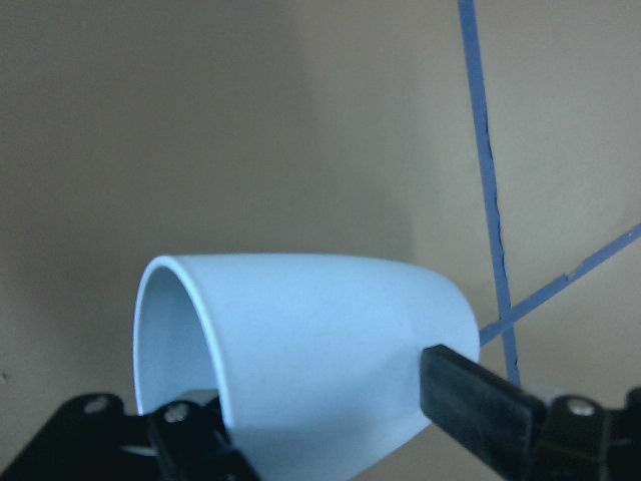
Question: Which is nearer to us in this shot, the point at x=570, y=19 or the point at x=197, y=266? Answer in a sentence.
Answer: Comparing the point at x=570, y=19 and the point at x=197, y=266, the smaller distance from the camera belongs to the point at x=197, y=266.

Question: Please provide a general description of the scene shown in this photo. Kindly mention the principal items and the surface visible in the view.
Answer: A smooth, light blue cup lies on its side between the dark jaws of a gripper, with its open rim facing the left side of the image. Beneath it is a plain beige or greyish surface. Two strips of blue tape cross each other on the right side of the view.

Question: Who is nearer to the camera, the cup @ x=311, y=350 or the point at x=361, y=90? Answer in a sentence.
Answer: Checking the cup @ x=311, y=350 against the point at x=361, y=90, the one with less depth is the cup @ x=311, y=350.

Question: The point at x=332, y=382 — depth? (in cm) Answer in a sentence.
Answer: The estimated depth of the point at x=332, y=382 from the camera is 11.8 cm.

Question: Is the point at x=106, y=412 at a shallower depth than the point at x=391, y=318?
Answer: Yes.

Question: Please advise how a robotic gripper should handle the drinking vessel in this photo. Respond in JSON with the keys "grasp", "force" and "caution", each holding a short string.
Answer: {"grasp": "Close the jaws on opposite sides of the cup, or pinch its wall with one jaw inside the open rim.", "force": "Apply gentle, steady pressure that is sufficient to prevent slipping.", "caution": "The cup has a smooth, rounded surface and lies on its side, so it may roll or slip if pushed."}

